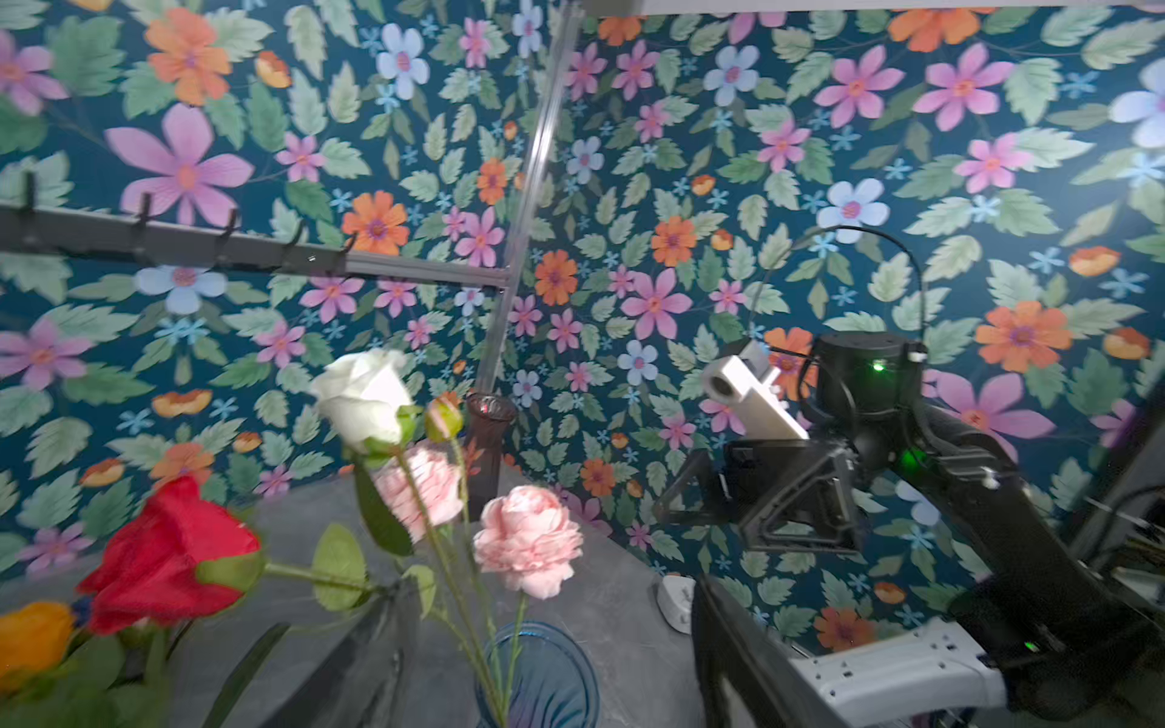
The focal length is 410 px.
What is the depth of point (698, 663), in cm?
8.9
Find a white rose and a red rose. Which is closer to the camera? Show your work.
White rose: at (361, 392), depth ≈ 21.9 cm
Red rose: at (164, 559), depth ≈ 17.2 cm
Comparison: 17.2 < 21.9
Answer: red rose
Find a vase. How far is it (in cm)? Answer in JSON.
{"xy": [556, 686], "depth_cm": 34.3}
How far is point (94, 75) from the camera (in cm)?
40.3
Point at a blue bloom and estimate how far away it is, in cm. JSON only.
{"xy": [135, 420], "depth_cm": 53.5}
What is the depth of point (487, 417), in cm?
71.4
